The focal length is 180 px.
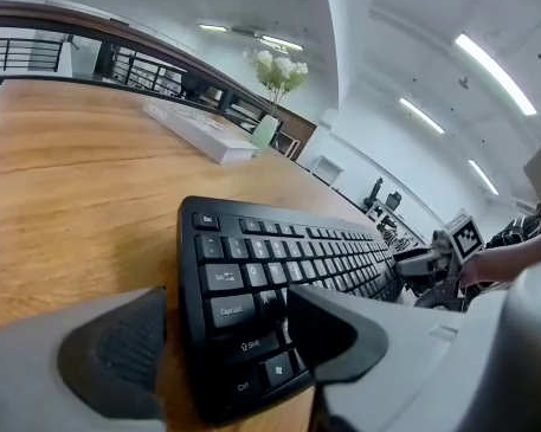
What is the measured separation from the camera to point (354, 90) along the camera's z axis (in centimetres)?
454.2

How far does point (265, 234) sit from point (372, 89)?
6.414m

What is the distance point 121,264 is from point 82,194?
8.3 cm

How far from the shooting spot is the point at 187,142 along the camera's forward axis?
1.052 ft

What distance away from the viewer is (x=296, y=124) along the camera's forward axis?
5.442 metres

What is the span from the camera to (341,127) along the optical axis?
505.0 centimetres

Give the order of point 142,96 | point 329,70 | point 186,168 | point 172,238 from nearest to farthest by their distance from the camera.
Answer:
point 172,238, point 186,168, point 142,96, point 329,70

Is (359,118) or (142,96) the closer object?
(142,96)

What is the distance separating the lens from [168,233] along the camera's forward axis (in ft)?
0.452

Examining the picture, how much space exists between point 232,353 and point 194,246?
0.065m

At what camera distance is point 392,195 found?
182.37 inches

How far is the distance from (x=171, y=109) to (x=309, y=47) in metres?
5.689

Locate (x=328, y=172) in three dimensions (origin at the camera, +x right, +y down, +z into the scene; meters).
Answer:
(1.880, -1.372, 5.649)

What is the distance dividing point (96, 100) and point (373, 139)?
615.6 cm

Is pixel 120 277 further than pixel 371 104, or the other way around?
pixel 371 104

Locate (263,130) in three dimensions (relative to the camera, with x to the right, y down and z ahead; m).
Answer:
(-0.014, -0.246, 0.486)

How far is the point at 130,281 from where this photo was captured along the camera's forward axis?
0.296 feet

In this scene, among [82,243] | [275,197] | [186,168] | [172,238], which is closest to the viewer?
[82,243]

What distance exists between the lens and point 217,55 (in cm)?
496.4

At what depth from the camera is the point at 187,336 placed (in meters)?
0.074

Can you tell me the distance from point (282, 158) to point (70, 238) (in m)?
0.826

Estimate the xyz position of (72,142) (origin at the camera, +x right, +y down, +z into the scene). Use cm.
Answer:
(-24.2, -9.0, 12.7)
